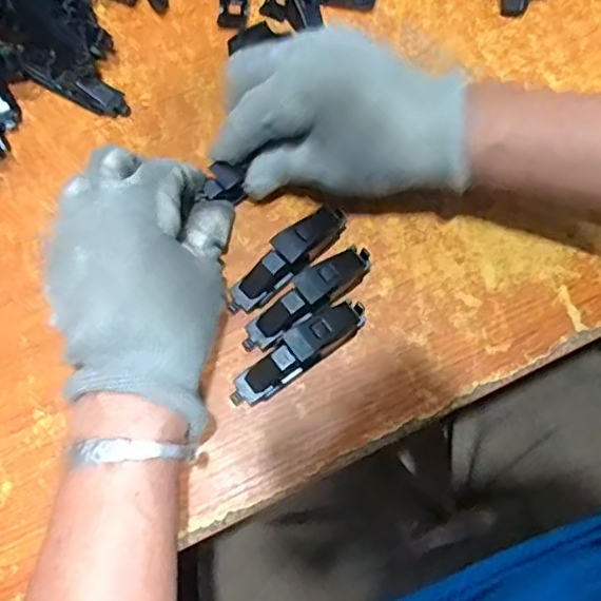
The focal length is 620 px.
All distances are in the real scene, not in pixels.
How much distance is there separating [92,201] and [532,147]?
209 millimetres

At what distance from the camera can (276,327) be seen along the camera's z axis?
32.5 cm

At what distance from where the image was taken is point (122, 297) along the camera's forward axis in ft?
0.900

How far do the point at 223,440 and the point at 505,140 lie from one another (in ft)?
0.666

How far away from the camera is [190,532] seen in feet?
1.001

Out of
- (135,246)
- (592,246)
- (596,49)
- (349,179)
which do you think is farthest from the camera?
(596,49)

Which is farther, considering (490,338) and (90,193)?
(490,338)

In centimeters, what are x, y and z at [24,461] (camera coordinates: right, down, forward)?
(-14.0, 8.2, 31.5)

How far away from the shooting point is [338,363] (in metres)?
0.330

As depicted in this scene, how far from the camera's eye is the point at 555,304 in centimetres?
34.0

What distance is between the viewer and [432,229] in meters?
0.354

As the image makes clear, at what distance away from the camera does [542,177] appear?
29.5 centimetres

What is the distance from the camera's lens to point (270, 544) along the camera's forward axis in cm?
38.7

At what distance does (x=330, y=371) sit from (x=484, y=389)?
8.2cm

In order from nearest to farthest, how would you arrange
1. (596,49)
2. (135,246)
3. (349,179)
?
(135,246) → (349,179) → (596,49)

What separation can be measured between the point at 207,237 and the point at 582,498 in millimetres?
309

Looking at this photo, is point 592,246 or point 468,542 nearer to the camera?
point 592,246

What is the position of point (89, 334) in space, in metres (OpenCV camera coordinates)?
(-0.095, 0.015, 0.277)

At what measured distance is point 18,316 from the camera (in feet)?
1.113

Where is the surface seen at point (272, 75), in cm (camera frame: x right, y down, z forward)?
(-1.4, -11.1, 30.4)

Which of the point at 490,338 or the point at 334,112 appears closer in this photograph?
the point at 334,112

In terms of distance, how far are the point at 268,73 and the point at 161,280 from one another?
117 millimetres

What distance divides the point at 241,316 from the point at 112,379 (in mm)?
86
